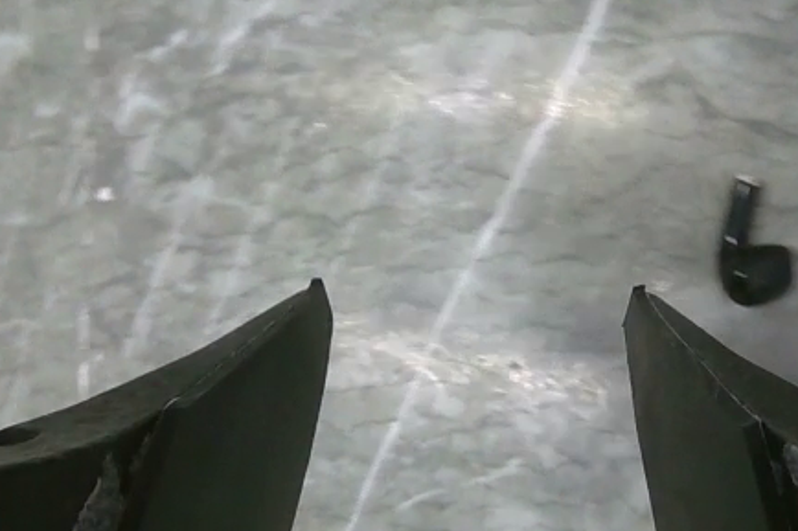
Give me the side offset to the tiny black earbud, measured from the fingertips. Roughly is fine. Write numbers in words.
Answer: right: seven centimetres
Along the gripper's pointing direction, would the tiny black earbud lie beyond a 1 centimetre advance? Yes or no?
Answer: yes
